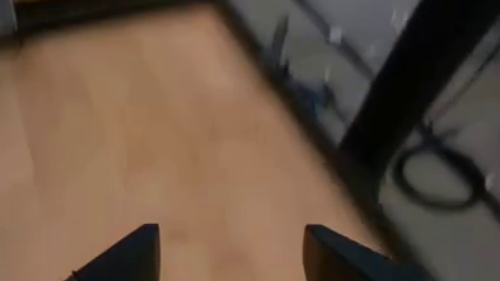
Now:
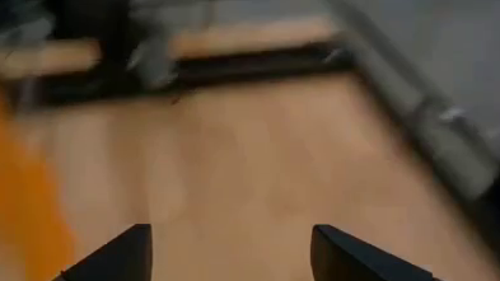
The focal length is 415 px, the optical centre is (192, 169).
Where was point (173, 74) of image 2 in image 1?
[18, 17]
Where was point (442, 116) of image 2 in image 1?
[331, 37]
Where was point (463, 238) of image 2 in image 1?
[316, 171]
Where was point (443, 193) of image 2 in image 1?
[299, 128]
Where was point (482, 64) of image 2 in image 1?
out of view
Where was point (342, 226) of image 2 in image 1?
[201, 174]
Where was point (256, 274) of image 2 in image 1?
[111, 236]
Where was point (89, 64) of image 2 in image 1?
out of view
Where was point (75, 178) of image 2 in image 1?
out of view
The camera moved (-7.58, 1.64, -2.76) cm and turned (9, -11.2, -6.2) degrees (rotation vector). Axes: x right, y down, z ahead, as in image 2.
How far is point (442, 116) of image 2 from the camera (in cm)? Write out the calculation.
Same point in image 1: (331, 37)
Lens distortion: small
Without the rotation = (331, 37) rotated by (-9, 11.2, 6.2) degrees = (433, 118)
Disparity in x = 433 − 442 = -9 px, too small to triangulate
Depth by eye ≈ 178.2 cm
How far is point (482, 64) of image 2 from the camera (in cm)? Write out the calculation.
Same point in image 1: out of view, so can't triangulate
Depth by eye ≈ 203.7 cm
